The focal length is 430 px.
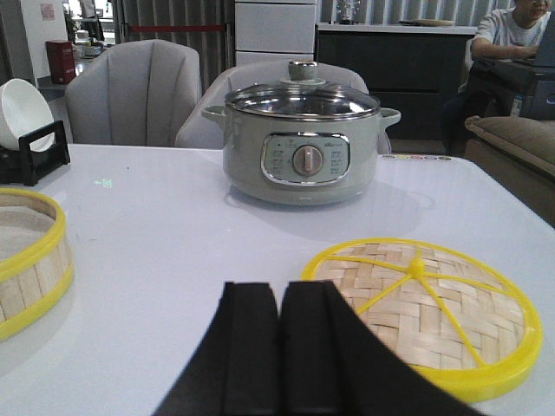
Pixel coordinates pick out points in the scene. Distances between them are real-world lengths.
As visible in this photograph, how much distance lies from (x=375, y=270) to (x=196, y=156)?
521 mm

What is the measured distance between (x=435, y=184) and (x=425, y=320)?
43.1 centimetres

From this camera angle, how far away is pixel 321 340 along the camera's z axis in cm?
9.4

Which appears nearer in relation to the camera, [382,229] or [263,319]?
[263,319]

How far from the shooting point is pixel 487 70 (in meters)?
2.061

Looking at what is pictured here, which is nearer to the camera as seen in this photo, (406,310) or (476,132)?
(406,310)

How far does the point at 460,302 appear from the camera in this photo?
0.379 metres

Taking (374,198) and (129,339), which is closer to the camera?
(129,339)

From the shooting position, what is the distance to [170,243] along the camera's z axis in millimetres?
527

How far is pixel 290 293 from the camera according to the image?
0.372ft

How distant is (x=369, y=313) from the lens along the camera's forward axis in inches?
14.52

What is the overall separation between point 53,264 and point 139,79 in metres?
1.225

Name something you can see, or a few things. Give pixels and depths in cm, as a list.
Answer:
- woven lid [433, 308]: 36.9 cm

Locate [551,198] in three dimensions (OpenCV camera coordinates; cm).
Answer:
(75.9, 0.0, 118.3)

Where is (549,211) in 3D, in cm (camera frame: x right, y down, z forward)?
(75.6, 3.8, 118.6)

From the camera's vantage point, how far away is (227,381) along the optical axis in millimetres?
79

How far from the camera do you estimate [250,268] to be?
0.483 meters

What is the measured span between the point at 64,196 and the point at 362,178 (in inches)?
17.56
